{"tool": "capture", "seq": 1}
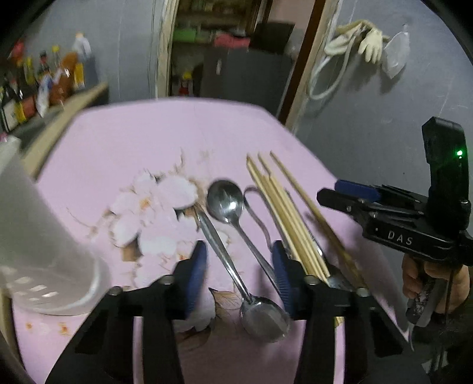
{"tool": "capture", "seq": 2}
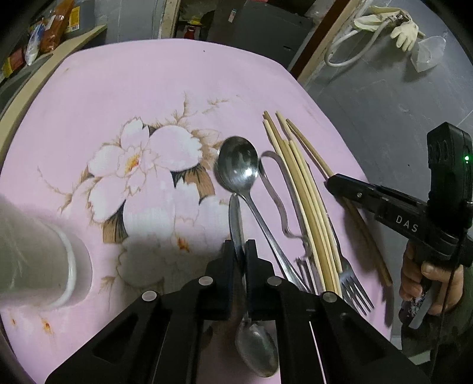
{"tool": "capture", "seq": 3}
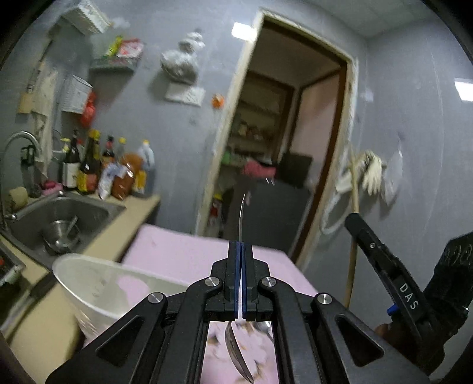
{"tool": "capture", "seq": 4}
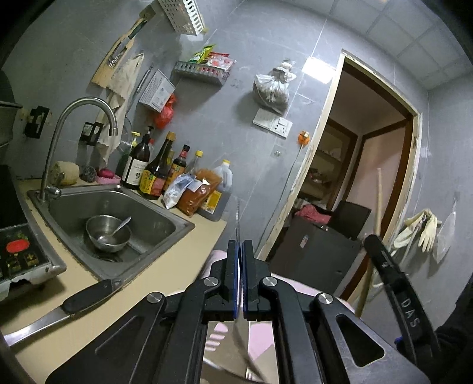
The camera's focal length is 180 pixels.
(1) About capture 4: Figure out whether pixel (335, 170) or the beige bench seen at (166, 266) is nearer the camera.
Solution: The beige bench seen at (166, 266).
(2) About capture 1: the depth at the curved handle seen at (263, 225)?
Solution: 16.1 centimetres.
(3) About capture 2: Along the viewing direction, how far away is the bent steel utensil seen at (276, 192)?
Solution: 15.6 centimetres.
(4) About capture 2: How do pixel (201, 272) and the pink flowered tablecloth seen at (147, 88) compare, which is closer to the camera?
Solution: Pixel (201, 272).
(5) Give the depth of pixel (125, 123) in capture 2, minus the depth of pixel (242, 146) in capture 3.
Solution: -199.1 centimetres.
